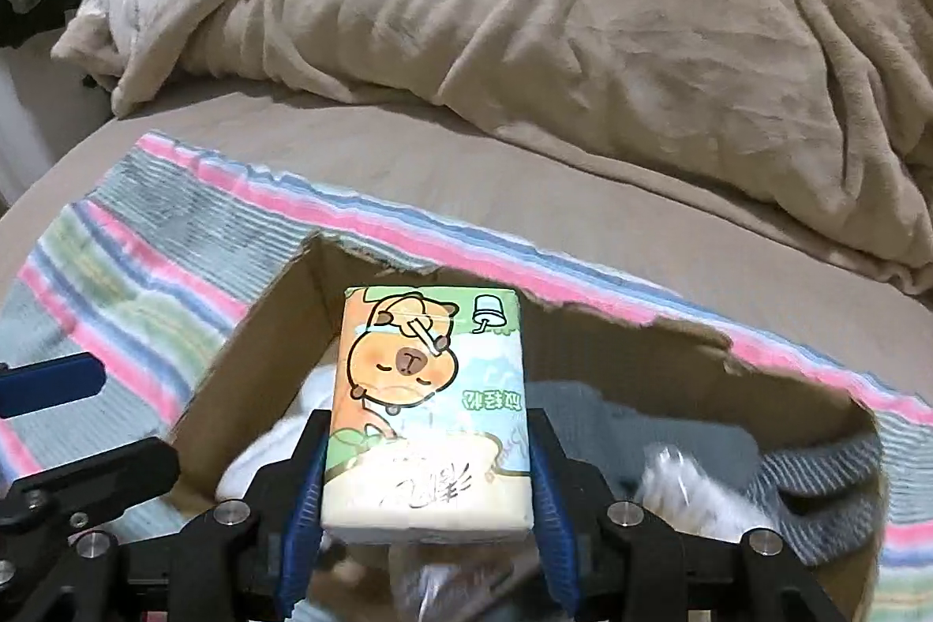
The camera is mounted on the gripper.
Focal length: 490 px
**Looking at a transparency of this image from its reverse side, is the cardboard box at (668,369) to the right or left?**
Left

**If a printed copy of the photo were rotated by 180 degrees twice, where would the cardboard box at (668,369) be, left or right?**
Right

